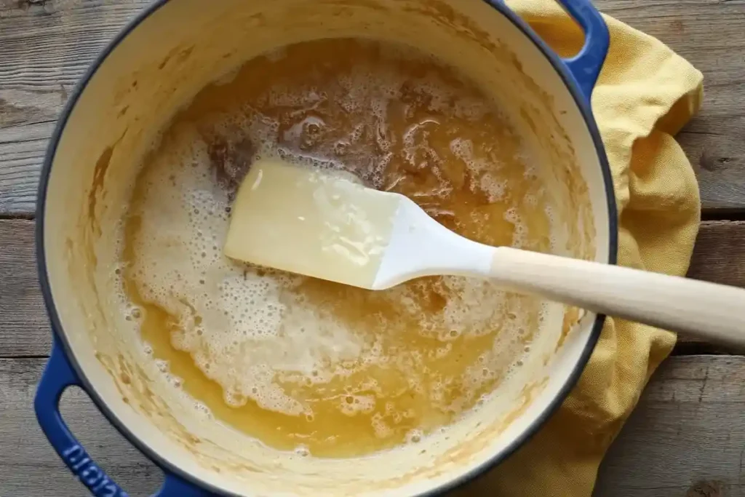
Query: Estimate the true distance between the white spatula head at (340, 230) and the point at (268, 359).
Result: ~6.2 cm
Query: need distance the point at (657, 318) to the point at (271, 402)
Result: 16.7 cm or so.
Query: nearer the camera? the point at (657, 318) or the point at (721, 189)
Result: The point at (657, 318) is nearer.
